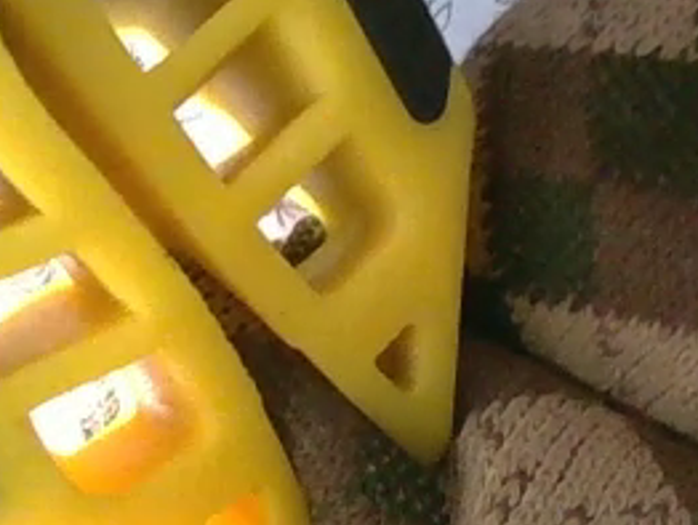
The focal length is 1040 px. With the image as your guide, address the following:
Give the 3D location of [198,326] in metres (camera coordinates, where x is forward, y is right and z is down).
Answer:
(0.083, -0.011, 0.005)

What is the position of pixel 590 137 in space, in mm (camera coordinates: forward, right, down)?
(94, 22, -12)

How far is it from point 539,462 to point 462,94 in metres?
0.033

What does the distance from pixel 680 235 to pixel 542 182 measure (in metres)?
0.015

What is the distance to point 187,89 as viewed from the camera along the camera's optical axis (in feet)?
0.257

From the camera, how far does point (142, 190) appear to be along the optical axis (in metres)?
0.080

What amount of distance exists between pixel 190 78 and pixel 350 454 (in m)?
0.035

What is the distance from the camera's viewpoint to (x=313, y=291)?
0.288ft

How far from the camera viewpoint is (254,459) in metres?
0.089

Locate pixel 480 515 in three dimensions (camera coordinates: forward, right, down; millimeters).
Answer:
(88, 11, 21)

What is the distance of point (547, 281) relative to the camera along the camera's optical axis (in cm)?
10.0

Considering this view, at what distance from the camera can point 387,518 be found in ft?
0.295

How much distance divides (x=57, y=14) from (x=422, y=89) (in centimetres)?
3.0

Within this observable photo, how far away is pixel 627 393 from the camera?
97 mm

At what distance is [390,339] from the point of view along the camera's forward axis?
93mm

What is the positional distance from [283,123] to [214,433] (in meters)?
0.025

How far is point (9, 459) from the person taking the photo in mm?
78
